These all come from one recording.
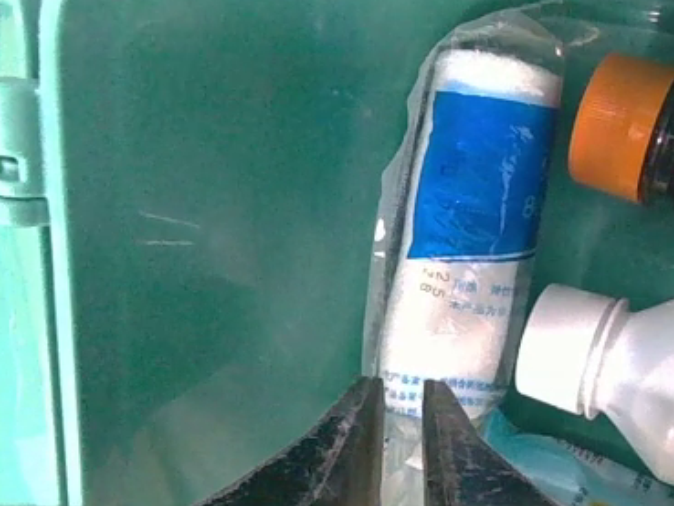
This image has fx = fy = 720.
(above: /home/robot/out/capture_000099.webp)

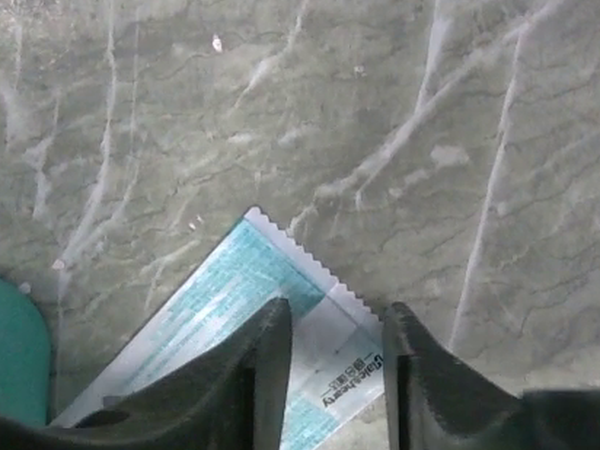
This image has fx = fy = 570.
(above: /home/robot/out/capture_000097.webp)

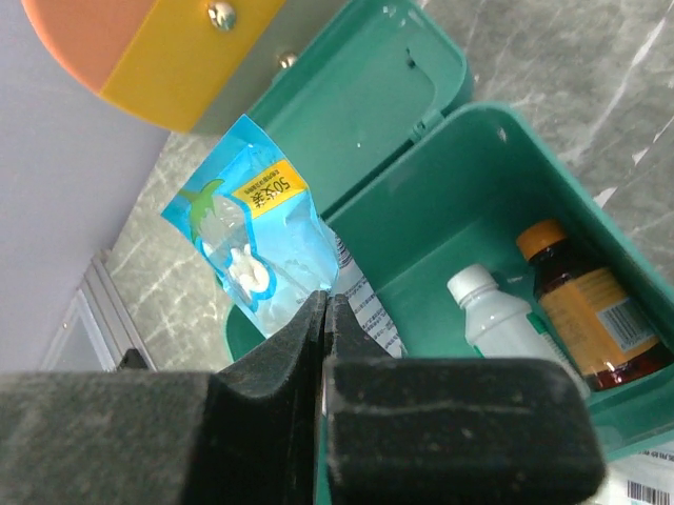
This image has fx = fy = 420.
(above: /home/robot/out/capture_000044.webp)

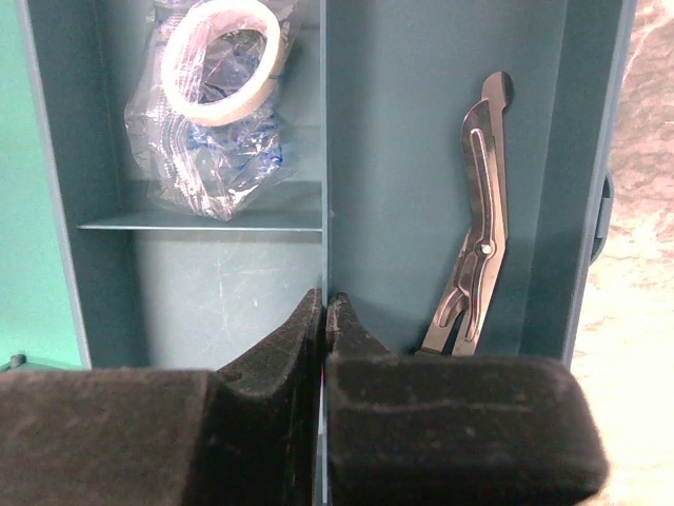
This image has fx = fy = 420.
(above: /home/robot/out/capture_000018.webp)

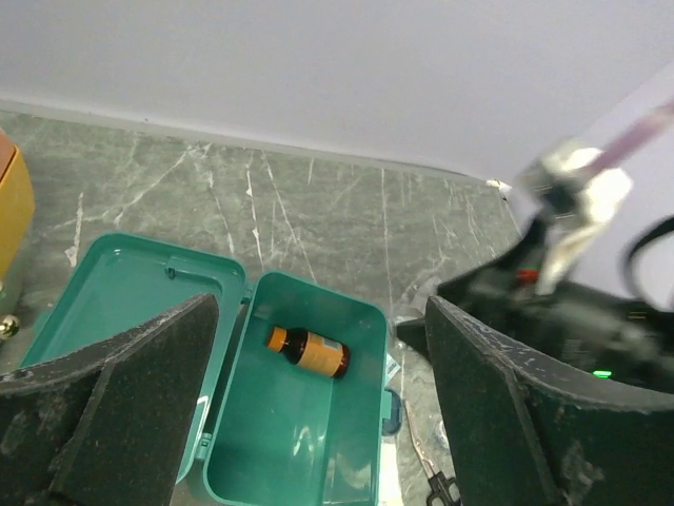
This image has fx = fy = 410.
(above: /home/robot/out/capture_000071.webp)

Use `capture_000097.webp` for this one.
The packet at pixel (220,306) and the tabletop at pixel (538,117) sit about 9.4 cm from each other.
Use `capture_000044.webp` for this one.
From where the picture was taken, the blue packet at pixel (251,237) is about 15.3 cm away.
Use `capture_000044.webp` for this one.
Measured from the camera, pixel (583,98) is 28.4 cm away.
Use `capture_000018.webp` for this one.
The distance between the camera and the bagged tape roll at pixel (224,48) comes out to 11.5 cm.
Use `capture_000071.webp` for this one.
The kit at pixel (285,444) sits 46.9 cm from the camera.
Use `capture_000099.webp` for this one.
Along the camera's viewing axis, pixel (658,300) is 17.4 cm out.
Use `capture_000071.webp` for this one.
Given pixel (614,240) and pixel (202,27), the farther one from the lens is pixel (614,240).
